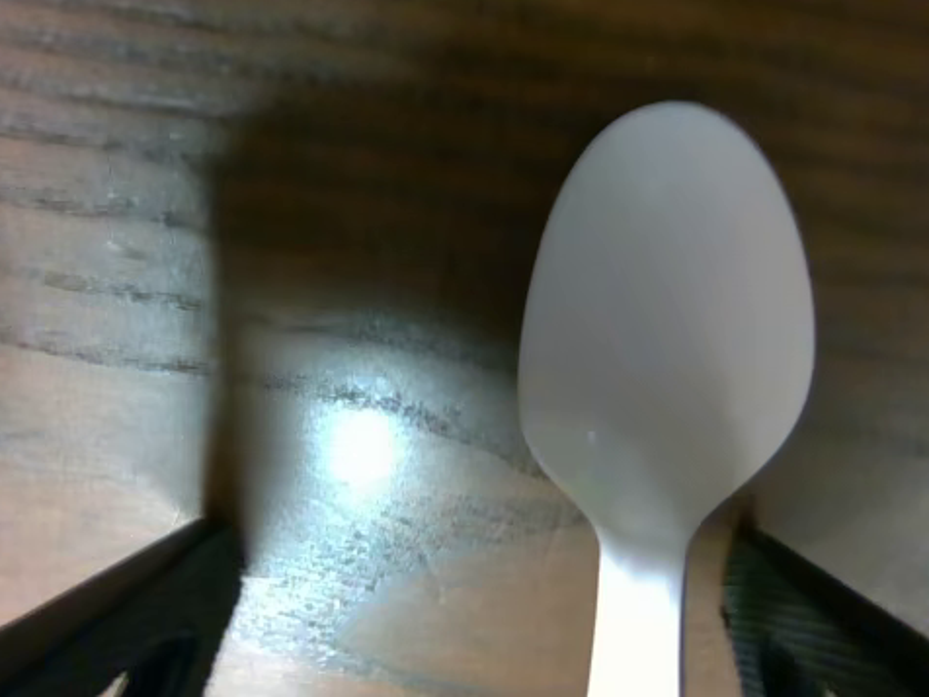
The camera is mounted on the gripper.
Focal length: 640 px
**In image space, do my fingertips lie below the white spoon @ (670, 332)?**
Yes.

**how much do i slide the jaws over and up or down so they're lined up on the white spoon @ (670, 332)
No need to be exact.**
23 mm to the right, 41 mm up.

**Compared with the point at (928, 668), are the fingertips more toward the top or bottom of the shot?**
Top.

